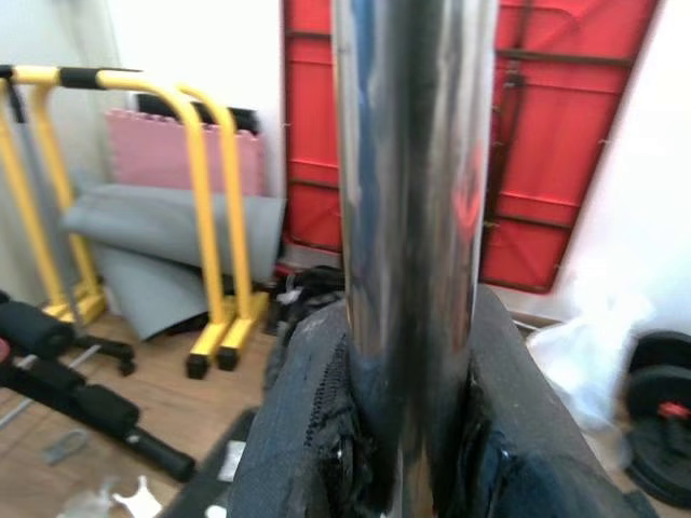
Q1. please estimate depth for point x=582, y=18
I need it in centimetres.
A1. 96.1 centimetres

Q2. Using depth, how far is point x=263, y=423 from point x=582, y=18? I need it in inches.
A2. 46.2 inches

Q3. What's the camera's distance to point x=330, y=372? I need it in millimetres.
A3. 67 millimetres

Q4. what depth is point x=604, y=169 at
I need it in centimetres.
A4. 113.9 centimetres

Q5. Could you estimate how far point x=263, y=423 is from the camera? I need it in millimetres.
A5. 64 millimetres

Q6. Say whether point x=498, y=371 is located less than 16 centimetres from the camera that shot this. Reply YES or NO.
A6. YES

